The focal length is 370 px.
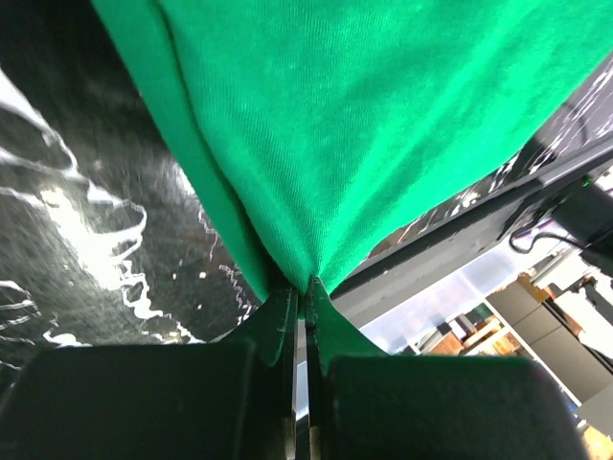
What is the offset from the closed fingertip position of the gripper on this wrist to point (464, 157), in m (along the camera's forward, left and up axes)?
(0.005, -0.066, 0.051)

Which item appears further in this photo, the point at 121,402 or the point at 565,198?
the point at 565,198

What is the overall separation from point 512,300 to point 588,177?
3.291 meters

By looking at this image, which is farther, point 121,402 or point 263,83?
point 263,83

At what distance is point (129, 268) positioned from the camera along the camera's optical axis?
0.488ft

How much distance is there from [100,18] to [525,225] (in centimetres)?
49.3

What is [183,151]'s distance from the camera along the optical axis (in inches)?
3.86

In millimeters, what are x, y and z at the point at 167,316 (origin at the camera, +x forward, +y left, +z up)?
(192, 73, -43)

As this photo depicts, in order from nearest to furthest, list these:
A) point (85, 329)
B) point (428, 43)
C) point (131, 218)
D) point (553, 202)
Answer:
point (428, 43), point (131, 218), point (85, 329), point (553, 202)

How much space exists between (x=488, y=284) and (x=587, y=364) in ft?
10.293

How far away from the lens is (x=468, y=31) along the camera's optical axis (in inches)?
4.23

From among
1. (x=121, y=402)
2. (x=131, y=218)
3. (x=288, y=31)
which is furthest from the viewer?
(x=131, y=218)

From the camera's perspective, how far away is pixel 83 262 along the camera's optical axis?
13.3 cm

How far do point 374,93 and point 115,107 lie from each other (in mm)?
71

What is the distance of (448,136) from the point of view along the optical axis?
0.138 metres

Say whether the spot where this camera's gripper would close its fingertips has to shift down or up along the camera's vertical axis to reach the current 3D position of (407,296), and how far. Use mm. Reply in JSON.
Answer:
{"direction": "down", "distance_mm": 55}

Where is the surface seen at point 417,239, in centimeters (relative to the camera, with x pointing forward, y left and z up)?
(33.8, -9.9, -0.5)

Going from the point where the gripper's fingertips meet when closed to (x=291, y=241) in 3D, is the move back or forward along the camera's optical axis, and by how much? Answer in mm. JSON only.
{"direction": "back", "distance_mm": 30}

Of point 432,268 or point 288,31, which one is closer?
point 288,31

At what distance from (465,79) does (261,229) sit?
82mm

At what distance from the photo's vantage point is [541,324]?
3.188 metres

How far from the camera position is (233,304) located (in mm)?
222

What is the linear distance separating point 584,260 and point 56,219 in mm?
526

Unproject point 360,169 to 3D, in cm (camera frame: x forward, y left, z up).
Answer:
(12.3, -1.7, 2.1)

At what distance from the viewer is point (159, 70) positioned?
0.080m

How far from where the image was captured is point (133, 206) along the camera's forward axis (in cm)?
12.7

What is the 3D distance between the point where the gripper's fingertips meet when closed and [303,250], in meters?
0.029
